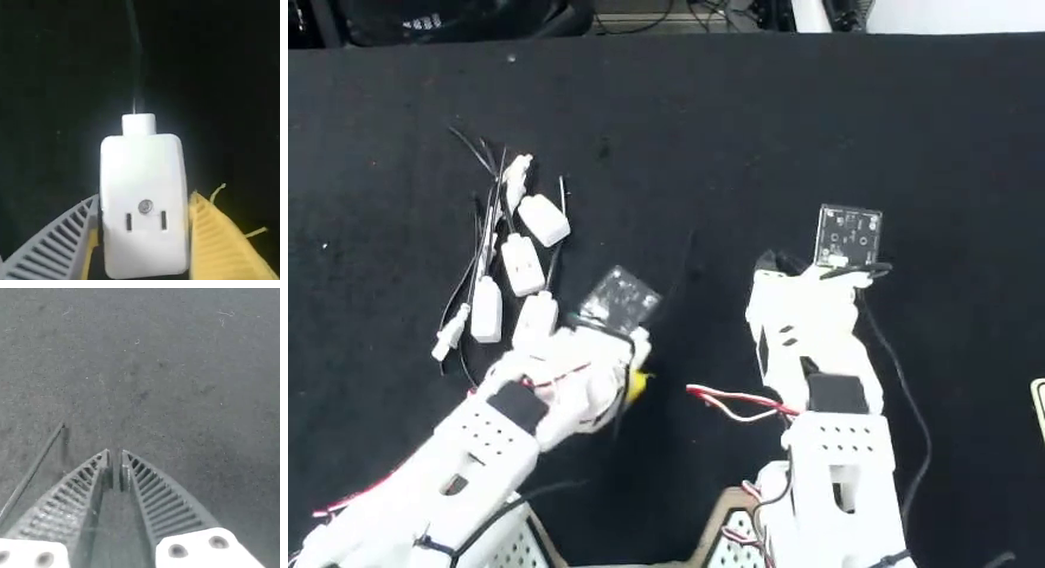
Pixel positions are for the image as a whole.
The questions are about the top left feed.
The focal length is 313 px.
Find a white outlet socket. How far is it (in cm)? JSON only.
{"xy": [144, 165], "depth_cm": 11.9}
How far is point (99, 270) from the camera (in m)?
0.151
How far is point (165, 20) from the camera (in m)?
0.170
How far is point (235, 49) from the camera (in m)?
0.165
